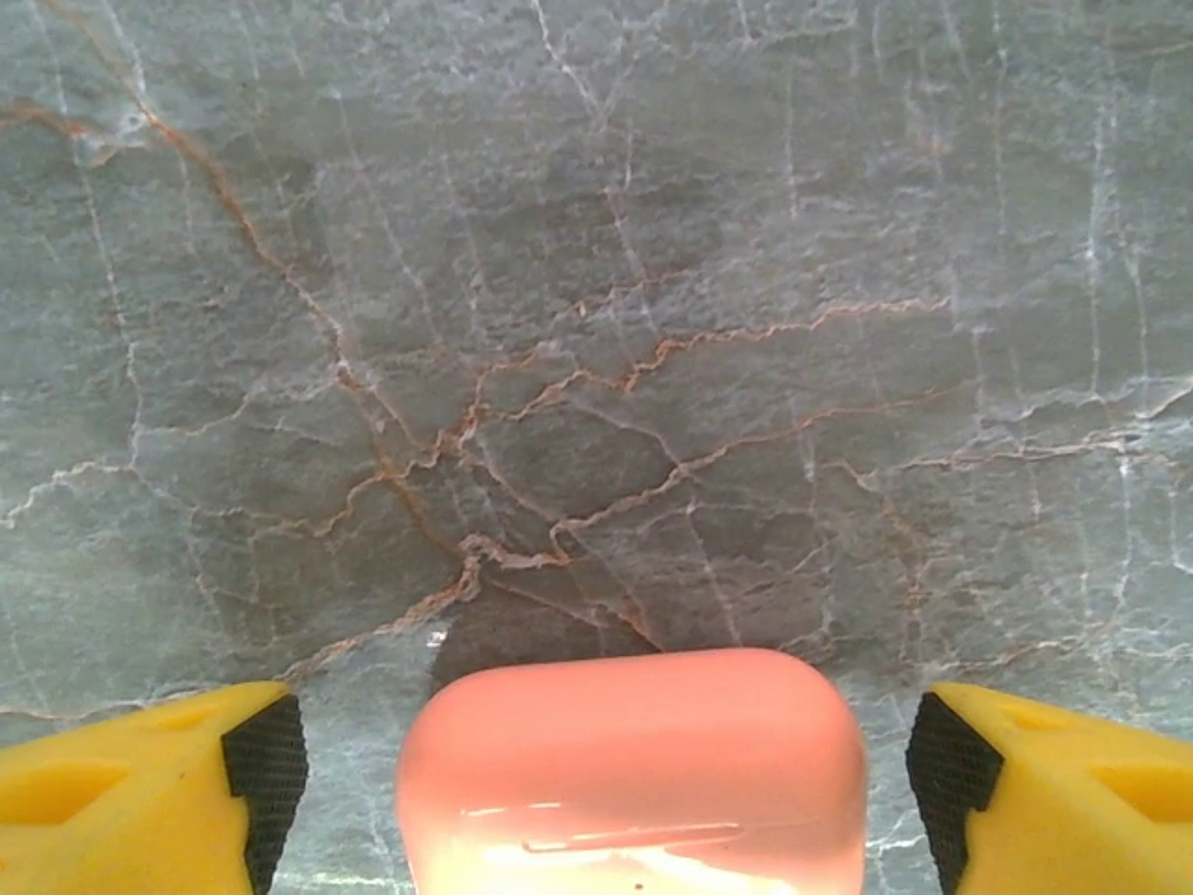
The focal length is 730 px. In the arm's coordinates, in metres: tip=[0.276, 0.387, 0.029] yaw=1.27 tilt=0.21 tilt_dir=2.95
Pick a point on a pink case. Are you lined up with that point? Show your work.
Pink case: pixel (632, 737)
Going straight down, the gripper lands at: (606, 715)
Gap right in the picture ≈ 0.003 m
Gap up in the picture ≈ 0.001 m
Picture right, in the arm's axes = (cos(yaw), sin(yaw)) = (cos(1.27), sin(1.27)) = (0.296, 0.955)
Picture up, in the arm's axes = (-sin(yaw), cos(yaw)) = (-0.955, 0.296)
Move = gap right × picture right + gap up × picture up = 0.003 × (0.296, 0.955) + 0.001 × (-0.955, 0.296) = (0.000, 0.003) m
New position = tip + move = (0.276, 0.387) + (0.000, 0.003) = (0.276, 0.390) m
Length of the move = √(0.000² + 0.003²) = 0.003 m
Lined up (within 0.02 m)? 0.003 < 0.02, so yes
